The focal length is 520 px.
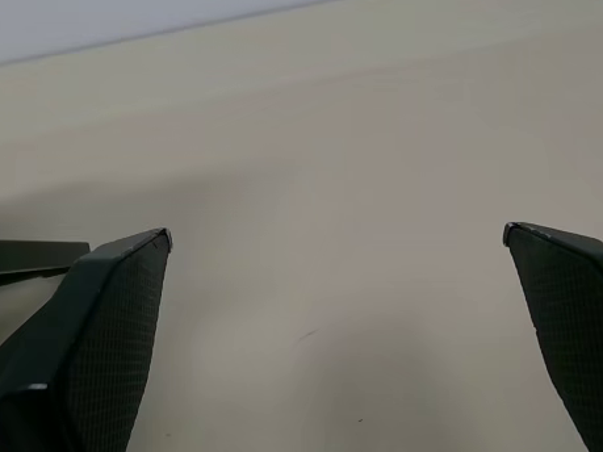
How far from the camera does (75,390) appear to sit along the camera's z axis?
62 mm

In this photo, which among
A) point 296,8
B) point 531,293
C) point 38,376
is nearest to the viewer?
point 38,376

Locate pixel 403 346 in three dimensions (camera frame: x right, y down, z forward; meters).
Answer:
(0.031, 0.037, 0.161)

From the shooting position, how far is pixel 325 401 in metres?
0.154

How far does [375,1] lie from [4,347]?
45.0 cm

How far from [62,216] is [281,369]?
14.3 cm

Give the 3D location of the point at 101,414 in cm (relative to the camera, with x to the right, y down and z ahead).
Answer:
(-2.7, 2.5, 7.0)

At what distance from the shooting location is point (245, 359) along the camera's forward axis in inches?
6.63

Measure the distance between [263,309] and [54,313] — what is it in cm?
11.9

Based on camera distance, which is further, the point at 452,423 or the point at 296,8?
the point at 296,8

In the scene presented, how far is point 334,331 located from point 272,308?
0.081ft

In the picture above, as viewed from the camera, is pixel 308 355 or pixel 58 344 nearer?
pixel 58 344

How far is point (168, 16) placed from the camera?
446mm

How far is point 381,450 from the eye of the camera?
0.141 m

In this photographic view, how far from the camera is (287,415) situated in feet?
0.497

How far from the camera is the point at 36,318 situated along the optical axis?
66mm

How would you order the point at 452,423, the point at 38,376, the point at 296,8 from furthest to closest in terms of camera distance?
the point at 296,8, the point at 452,423, the point at 38,376

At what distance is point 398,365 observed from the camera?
0.516 ft

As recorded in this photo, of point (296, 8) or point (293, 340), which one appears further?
point (296, 8)

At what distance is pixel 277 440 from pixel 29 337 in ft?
0.323

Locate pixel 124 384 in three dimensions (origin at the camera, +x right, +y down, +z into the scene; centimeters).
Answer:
(-2.7, 2.4, 7.8)

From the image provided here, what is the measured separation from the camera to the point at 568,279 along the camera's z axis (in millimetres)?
84
